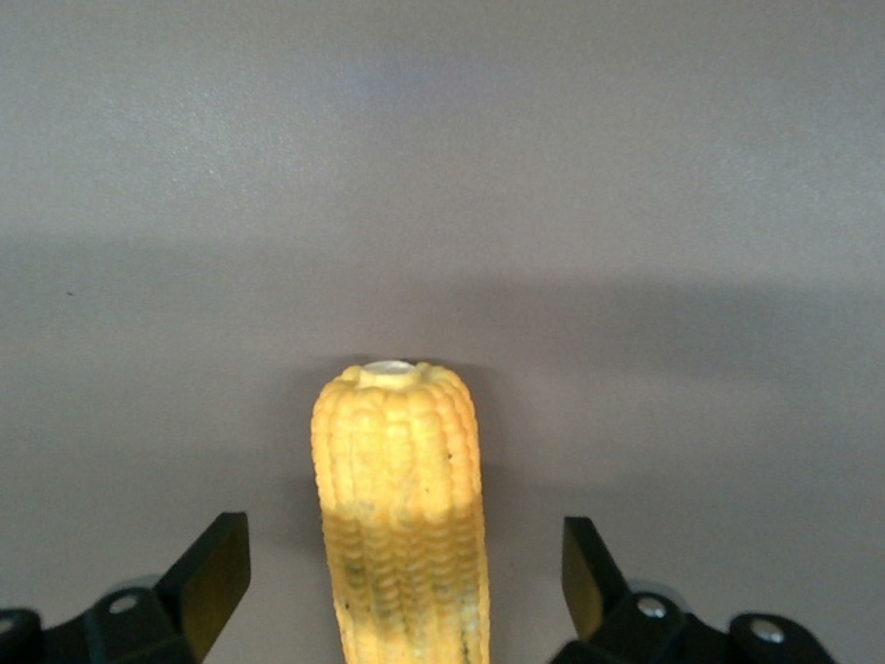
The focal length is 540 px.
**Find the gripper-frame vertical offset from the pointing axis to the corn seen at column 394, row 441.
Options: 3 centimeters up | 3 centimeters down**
3 centimeters up

